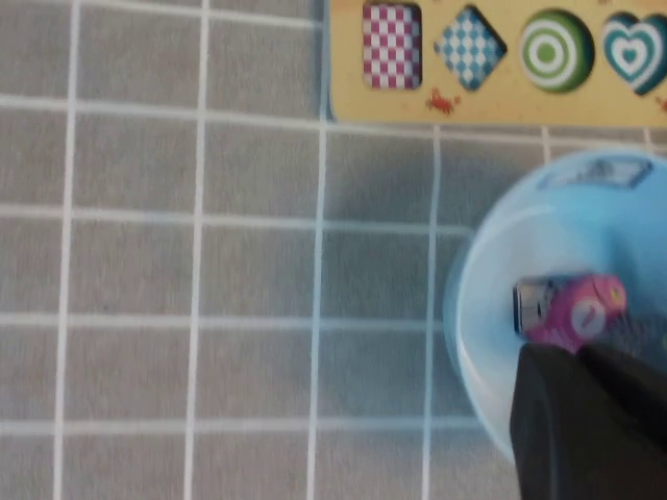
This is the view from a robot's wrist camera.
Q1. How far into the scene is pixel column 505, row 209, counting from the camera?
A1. 9.8 inches

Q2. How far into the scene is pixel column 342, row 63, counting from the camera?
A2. 10.3 inches

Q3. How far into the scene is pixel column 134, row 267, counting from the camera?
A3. 9.8 inches

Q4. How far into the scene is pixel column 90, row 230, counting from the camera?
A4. 9.8 inches

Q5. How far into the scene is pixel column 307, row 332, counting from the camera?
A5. 10.2 inches

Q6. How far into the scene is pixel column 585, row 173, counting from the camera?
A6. 9.5 inches

